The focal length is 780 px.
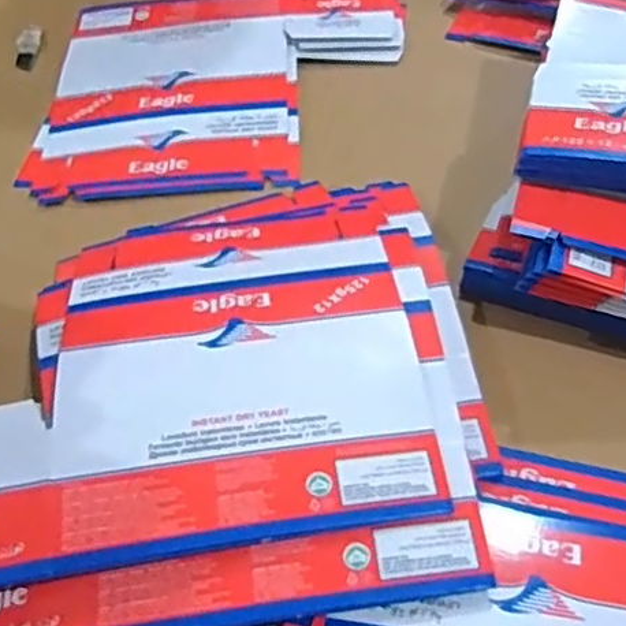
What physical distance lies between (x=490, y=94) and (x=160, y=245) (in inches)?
13.75

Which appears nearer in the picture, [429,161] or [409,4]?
[429,161]

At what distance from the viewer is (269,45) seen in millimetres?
804

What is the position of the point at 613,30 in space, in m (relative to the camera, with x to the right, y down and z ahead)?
(0.233, -0.219, 0.605)

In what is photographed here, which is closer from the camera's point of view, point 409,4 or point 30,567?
point 30,567

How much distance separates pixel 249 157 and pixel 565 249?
0.320 m

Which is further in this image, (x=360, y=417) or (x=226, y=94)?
(x=226, y=94)

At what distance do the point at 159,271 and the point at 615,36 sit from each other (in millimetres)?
394

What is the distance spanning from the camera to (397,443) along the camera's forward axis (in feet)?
1.576

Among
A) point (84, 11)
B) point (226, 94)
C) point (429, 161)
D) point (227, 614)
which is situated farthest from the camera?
point (84, 11)

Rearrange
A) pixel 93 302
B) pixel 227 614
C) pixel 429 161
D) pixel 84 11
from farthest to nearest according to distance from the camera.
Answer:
pixel 84 11 > pixel 429 161 > pixel 93 302 > pixel 227 614

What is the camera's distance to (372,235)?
61.4 cm

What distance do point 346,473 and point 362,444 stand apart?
0.022 m

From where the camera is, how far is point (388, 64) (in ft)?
2.588

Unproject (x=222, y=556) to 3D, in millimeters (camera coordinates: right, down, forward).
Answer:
(-53, 142, 452)

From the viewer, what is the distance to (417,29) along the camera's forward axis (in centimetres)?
82.0

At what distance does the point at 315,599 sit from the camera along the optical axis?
0.436 metres

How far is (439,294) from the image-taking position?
1.867 ft

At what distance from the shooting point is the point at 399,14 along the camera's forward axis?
0.826 meters

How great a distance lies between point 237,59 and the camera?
80.0 cm

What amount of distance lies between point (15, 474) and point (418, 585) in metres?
0.247

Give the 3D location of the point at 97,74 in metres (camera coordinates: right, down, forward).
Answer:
(-0.219, -0.242, 0.815)

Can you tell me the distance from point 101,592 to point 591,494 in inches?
12.14
